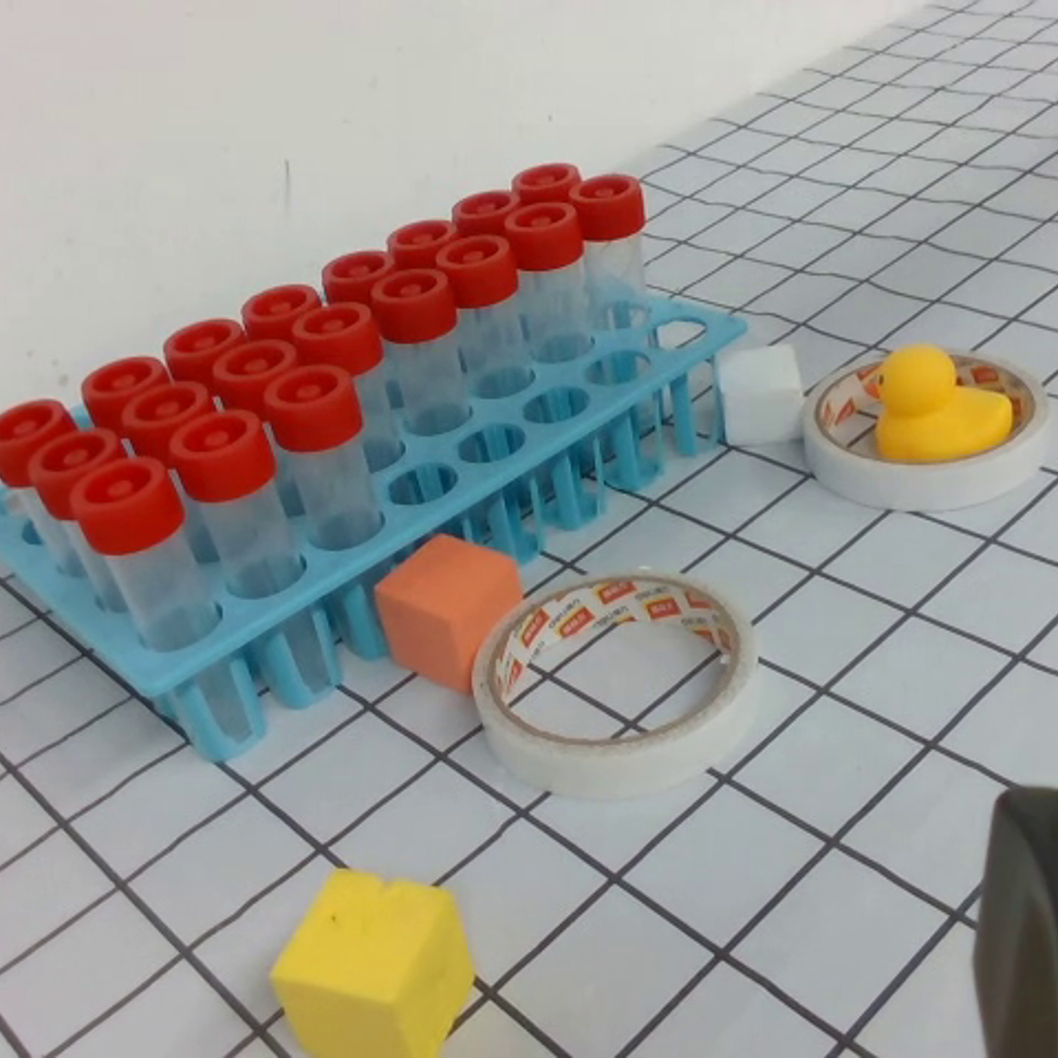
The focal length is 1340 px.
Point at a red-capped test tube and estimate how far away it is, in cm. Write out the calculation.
Pixel: (316, 413)
Edge pixels: (299, 367), (358, 542)
Span in pixels = √((358 − 299)² + (542 − 367)²) = 185 px
Physical span ≈ 6.3 cm
Depth = focal length × physical span / span in pixels = 1340 × 6.3 / 185 = 45.6 cm
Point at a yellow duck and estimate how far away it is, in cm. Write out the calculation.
Pixel: (937, 419)
Edge pixels: (882, 404), (1010, 404)
Span in pixels = 1010 − 882 = 128 px
Physical span ≈ 4.8 cm
Depth = focal length × physical span / span in pixels = 1340 × 4.8 / 128 = 50.2 cm
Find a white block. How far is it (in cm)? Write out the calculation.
Pixel: (761, 384)
Edge pixels: (756, 348), (768, 442)
Span in pixels = √((768 − 756)² + (442 − 348)²) = 95 px
Physical span ≈ 4.0 cm
Depth = focal length × physical span / span in pixels = 1340 × 4.0 / 95 = 56.4 cm
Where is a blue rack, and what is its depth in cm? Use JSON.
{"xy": [532, 463], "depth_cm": 47.6}
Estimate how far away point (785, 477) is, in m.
0.532
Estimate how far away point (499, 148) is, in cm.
77.0
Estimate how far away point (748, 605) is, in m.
0.470
